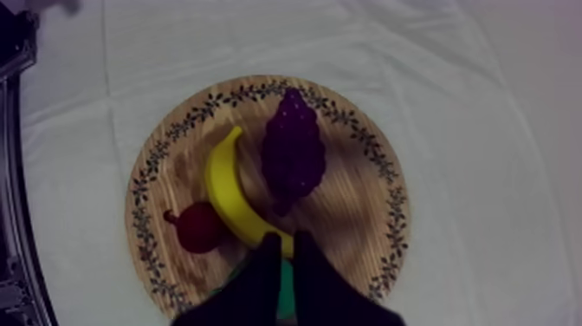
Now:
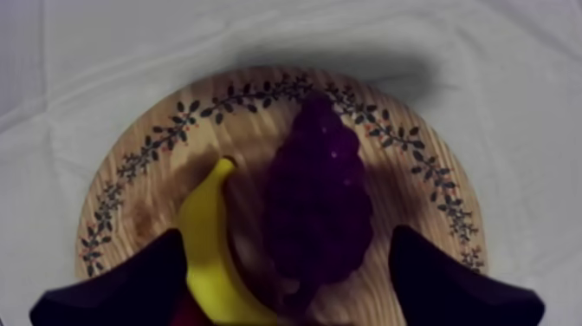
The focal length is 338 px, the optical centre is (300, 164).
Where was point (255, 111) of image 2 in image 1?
[256, 100]
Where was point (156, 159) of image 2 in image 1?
[193, 127]
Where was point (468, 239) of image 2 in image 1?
[391, 181]
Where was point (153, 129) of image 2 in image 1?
[192, 109]
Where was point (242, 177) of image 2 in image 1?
[247, 140]
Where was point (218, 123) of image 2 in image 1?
[234, 107]
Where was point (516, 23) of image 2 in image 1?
[426, 49]
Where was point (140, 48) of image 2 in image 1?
[182, 62]
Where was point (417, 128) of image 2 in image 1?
[353, 111]
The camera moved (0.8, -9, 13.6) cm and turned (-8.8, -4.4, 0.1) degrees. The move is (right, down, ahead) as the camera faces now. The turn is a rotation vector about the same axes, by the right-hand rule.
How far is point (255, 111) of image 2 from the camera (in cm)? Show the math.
Match in image 1: (256, 100)
Lens distortion: small
With the camera's turn undone = (256, 100) rotated by (8.8, 4.4, -0.1) degrees = (281, 45)
Parallax in y = 45 - 111 = -66 px
Pixels from centre = 45 - 164 = -119 px
Depth = (focal length × move down - pixels from centre × move ahead) / parallax = (338 × (-9) - (-119) × 13.6) / (-66) = (-3042 - (-1618.4)) / (-66) = -1423.6 / (-66) = 21.6 cm
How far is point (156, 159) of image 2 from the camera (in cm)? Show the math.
Match in image 1: (193, 127)
Lens distortion: too large to triangulate
Estimated depth ≈ 21.5 cm
